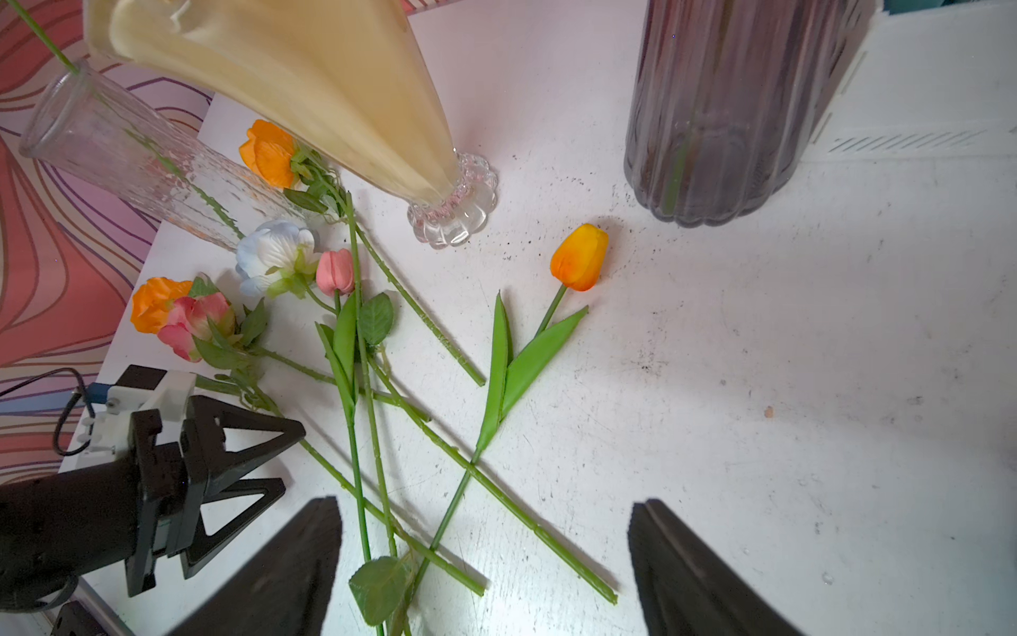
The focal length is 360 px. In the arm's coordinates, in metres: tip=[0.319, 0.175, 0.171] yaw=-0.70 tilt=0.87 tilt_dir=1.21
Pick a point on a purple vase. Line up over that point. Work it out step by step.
Purple vase: at (732, 110)
Where the gripper would land: (581, 481)
Error right in the picture ≈ 0.098 m
Error up in the picture ≈ 0.163 m
Picture right, in the arm's axes = (cos(yaw), sin(yaw)) = (cos(-0.70), sin(-0.70)) = (0.765, -0.644)
Picture up, in the arm's axes = (-sin(yaw), cos(yaw)) = (0.644, 0.765)
Move = error right × picture right + error up × picture up = 0.098 × (0.765, -0.644) + 0.163 × (0.644, 0.765) = (0.180, 0.062) m
New position = tip + move = (0.319, 0.175) + (0.180, 0.062) = (0.499, 0.237) m
Distance to move = √(0.180² + 0.062²) = 0.190 m
Lined up before moving (within 0.02 m)? 0.190 ≥ 0.02, so no
